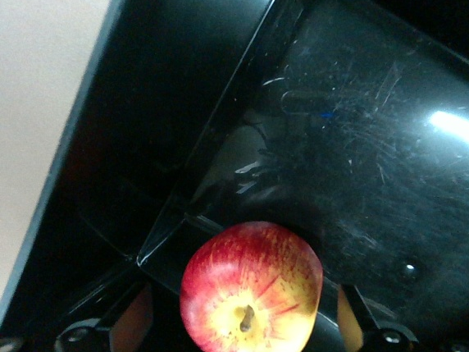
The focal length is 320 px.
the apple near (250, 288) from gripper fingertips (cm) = 2.9
